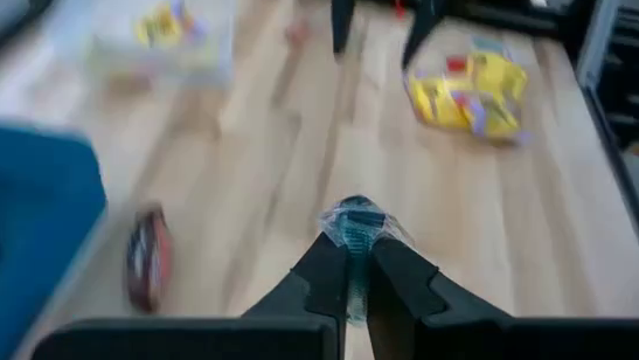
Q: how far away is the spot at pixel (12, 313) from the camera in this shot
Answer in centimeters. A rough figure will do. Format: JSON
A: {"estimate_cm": 24}
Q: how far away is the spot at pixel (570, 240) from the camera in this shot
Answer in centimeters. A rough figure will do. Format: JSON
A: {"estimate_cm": 37}
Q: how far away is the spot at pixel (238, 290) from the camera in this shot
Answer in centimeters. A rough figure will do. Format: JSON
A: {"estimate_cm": 30}
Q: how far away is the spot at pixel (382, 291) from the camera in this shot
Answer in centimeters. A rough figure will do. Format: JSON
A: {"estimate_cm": 8}
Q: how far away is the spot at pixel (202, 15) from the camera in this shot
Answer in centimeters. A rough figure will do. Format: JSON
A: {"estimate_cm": 47}
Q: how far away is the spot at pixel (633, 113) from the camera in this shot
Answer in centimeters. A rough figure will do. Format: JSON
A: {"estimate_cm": 65}
